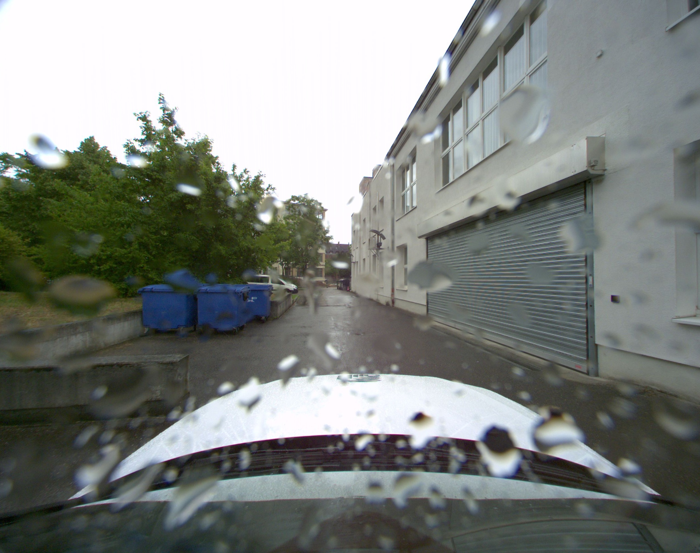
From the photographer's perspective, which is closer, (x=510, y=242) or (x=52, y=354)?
(x=52, y=354)

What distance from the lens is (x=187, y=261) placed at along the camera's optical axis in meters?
11.7

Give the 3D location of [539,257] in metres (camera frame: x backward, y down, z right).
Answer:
(-5.25, -0.35, 3.70)

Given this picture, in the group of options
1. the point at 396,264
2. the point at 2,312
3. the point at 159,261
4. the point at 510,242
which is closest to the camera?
the point at 510,242

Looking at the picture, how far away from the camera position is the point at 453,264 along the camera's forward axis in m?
8.58

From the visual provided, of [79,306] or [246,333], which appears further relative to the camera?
[79,306]

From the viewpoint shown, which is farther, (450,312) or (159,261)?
(159,261)

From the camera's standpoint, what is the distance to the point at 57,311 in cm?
672

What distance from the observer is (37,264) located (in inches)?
371

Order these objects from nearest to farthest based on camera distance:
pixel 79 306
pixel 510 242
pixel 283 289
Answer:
pixel 510 242
pixel 79 306
pixel 283 289

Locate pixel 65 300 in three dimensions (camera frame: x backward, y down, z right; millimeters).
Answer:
(-9268, 894, -10239)

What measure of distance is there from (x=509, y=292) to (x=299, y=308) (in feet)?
34.4

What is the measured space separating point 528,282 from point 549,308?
734mm

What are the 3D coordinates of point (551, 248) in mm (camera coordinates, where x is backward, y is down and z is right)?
(-4980, -494, 3742)

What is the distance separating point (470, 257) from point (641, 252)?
13.2 ft

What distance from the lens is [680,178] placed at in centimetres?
340

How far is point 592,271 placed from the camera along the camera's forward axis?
424 cm

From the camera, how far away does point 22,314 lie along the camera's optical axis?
6.11 metres

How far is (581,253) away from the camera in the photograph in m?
4.41

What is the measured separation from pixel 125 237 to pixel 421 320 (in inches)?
450

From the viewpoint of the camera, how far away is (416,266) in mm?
11559

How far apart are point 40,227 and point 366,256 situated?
24.3 meters

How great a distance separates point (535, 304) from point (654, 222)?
7.50 ft
